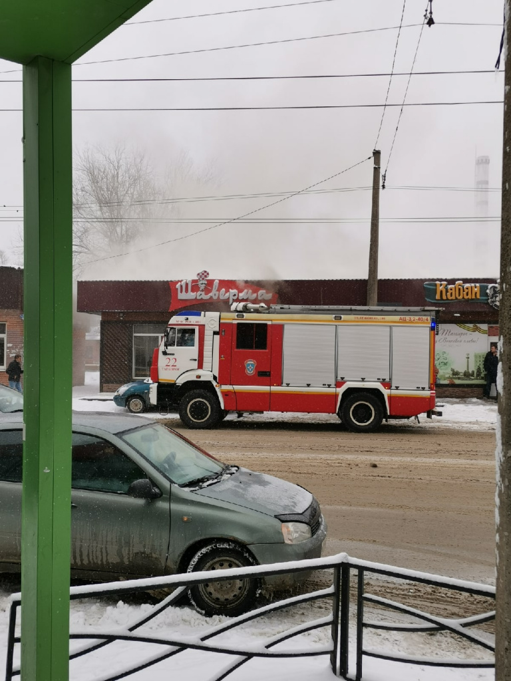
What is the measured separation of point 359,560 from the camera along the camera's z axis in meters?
2.88

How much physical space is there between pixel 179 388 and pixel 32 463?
39.7 ft

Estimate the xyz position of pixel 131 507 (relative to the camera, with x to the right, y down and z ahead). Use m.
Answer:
(-0.96, 1.30, 4.38)

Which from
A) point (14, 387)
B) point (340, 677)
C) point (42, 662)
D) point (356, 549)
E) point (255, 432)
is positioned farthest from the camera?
point (14, 387)

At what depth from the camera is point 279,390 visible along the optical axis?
1390cm

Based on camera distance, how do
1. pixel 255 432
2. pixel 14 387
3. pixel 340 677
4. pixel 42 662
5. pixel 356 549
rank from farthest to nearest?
pixel 14 387, pixel 255 432, pixel 356 549, pixel 340 677, pixel 42 662

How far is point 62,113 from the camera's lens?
2043 millimetres

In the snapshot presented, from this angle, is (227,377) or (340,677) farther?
(227,377)

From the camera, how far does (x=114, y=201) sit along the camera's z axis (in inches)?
1242

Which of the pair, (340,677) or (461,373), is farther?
(461,373)

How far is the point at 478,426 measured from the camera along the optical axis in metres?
14.5

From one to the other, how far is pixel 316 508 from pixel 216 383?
29.5ft

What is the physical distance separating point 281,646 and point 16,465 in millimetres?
2544

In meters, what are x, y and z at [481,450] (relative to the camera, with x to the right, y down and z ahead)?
(4.42, 2.15, 11.03)

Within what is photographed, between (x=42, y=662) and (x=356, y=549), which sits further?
(x=356, y=549)

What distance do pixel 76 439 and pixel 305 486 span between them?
13.7ft

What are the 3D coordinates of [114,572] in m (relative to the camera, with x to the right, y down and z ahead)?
(-1.09, 1.80, 4.38)

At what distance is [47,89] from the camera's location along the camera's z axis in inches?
79.3

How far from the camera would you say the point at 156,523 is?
4.31 m

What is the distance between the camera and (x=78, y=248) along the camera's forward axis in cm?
3259

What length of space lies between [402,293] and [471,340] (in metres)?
2.96

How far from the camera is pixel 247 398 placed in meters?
13.9

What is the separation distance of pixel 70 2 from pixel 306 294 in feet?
63.0
